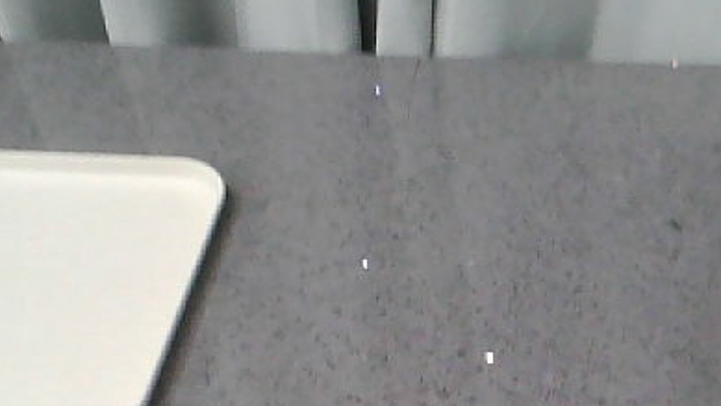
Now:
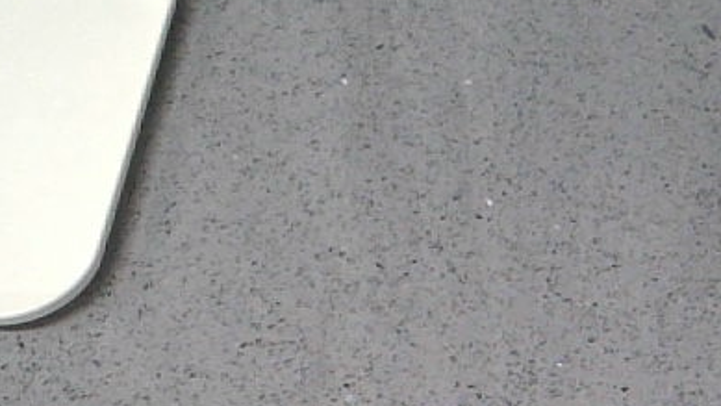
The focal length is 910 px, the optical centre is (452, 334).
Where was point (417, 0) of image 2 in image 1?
[428, 201]
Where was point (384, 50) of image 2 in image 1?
[399, 239]
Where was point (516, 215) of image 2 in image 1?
[512, 368]
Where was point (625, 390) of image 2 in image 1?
out of view
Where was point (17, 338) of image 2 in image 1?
out of view
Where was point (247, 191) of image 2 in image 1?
[278, 349]
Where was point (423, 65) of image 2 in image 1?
[432, 250]
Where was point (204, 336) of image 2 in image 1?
out of view
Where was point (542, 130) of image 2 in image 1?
[534, 300]
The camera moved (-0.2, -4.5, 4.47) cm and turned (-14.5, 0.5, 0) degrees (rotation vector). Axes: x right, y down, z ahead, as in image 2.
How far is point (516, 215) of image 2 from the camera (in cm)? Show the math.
In image 1: (512, 368)
Lens distortion: small
Without the rotation = (512, 368) rotated by (14.5, -0.5, 0) degrees = (505, 135)
Disparity in y = 135 - 215 = -80 px
Pixels from centre = 135 - 334 = -199 px
Depth = (focal length · move down - pixels from centre · move ahead) / disparity = (910 · (-4.5) - (-199) · 4.47) / (-80) = (-4095 - (-889.53)) / (-80) = -3205.47 / (-80) = 40.1 cm
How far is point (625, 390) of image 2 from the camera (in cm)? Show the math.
In image 1: out of view, so can't triangulate
Depth ≈ 35.3 cm
